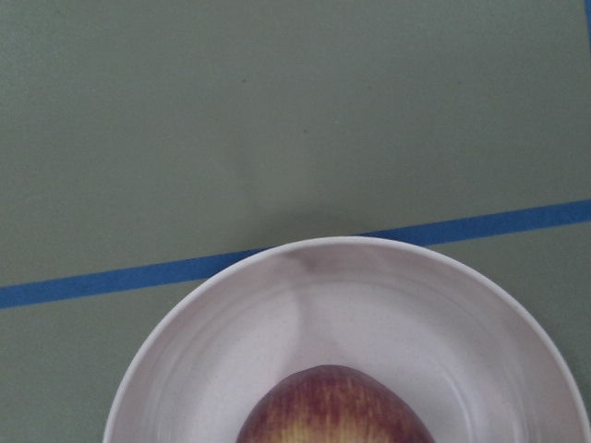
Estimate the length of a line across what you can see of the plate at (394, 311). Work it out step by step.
Actual size ≈ 16.0 cm
Edges: (146, 340), (549, 340)
Size in pixels = 549 - 146 = 403 px
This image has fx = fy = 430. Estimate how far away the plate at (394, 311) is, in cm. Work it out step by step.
Distance from the camera = focal length × actual size / size in pixels = 430 × 16.0 / 403 = 17.1 cm
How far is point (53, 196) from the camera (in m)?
0.20
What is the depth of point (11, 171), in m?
0.20
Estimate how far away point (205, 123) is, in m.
0.20
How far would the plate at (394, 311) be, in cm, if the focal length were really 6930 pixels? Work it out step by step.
Distance from the camera = focal length × actual size / size in pixels = 6930 × 16.0 / 403 = 275.1 cm
